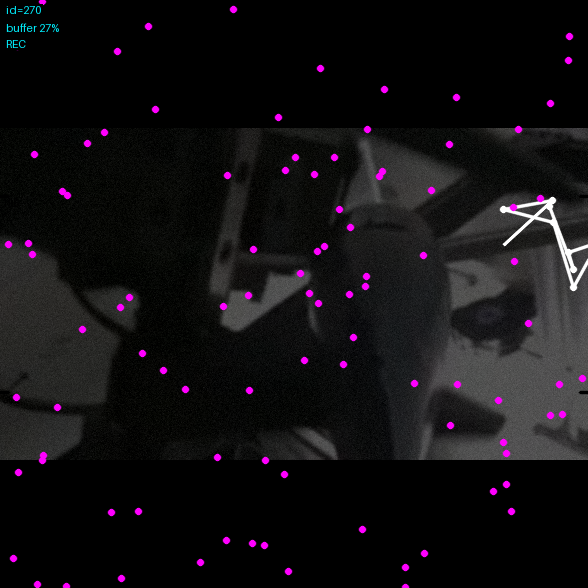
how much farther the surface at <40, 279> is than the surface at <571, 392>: 1.72 metres.
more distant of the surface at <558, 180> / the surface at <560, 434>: The surface at <560, 434>.
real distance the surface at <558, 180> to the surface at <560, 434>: 2.60 metres.
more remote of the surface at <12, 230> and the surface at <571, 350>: The surface at <571, 350>.
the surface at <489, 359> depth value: 3.10 metres.
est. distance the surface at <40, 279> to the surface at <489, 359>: 2.65 metres.
